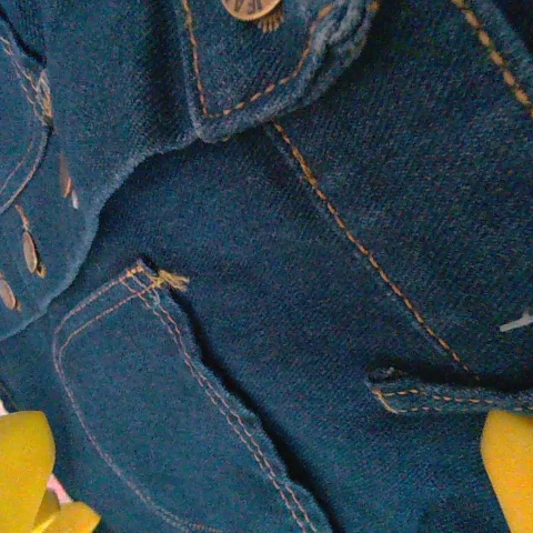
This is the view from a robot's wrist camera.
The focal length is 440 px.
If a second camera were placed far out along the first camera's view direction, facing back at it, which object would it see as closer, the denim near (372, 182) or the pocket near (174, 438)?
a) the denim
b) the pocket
b)
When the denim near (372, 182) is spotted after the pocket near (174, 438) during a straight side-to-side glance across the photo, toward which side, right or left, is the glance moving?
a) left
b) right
b)
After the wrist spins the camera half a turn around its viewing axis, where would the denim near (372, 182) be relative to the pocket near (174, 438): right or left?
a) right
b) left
b)
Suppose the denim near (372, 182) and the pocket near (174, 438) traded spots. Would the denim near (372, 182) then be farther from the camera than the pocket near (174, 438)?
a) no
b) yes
b)
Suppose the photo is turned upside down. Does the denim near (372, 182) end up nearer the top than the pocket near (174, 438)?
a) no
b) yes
a)
